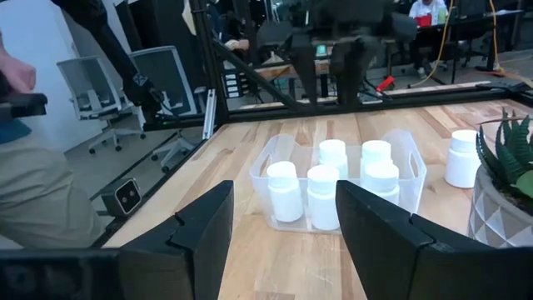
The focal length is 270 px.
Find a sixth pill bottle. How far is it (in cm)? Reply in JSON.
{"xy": [464, 157], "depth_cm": 34.9}
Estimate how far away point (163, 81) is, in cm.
192.4
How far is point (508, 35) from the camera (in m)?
3.508
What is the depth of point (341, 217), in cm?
10.0
